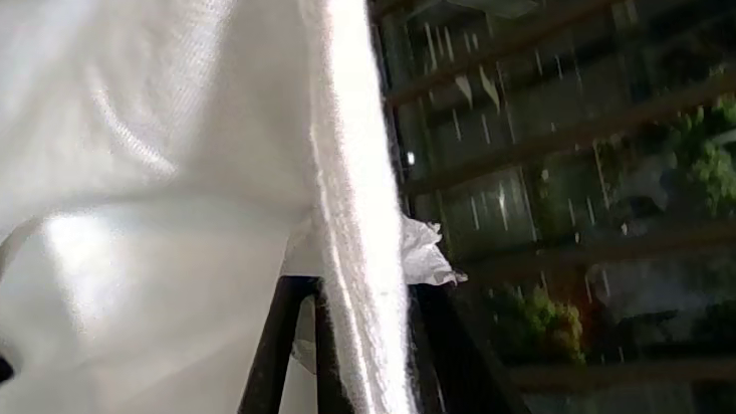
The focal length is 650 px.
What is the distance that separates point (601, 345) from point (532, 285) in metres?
0.103

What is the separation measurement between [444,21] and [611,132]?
0.928 feet

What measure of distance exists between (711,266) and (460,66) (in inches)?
15.13

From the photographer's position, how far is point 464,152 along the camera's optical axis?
890mm

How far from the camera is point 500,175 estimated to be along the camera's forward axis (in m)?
0.833

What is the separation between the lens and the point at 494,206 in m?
0.853

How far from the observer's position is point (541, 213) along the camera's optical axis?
80.8 centimetres

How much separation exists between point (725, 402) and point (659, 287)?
0.419 ft

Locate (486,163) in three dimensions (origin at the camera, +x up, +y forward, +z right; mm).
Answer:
(51, 823, 142)

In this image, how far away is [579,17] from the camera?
0.776 metres

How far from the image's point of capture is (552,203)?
0.799 metres

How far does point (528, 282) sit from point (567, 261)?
5.5 cm

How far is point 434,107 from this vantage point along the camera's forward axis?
91.0cm

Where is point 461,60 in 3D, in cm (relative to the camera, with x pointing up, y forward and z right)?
(18.7, 87.8, 11.8)

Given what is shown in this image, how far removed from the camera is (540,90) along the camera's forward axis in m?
0.815

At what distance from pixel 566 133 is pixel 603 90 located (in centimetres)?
5.8

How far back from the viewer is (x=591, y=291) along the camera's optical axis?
758 mm

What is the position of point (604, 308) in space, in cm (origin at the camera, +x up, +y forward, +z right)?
(-11.6, 74.9, 26.4)
